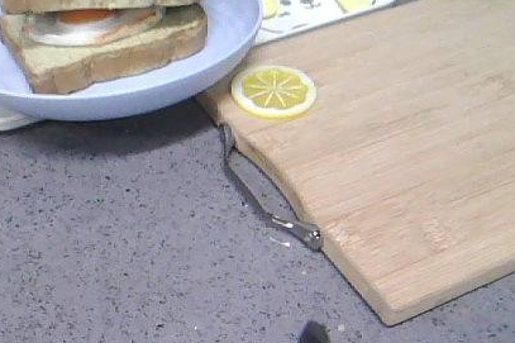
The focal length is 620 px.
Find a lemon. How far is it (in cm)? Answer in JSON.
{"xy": [272, 91], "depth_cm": 42.3}
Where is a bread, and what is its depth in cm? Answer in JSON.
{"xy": [62, 70], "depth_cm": 40.9}
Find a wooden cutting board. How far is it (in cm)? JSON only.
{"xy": [438, 158], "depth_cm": 38.2}
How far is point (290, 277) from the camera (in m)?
0.344
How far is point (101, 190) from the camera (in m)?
0.394
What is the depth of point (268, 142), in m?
0.394
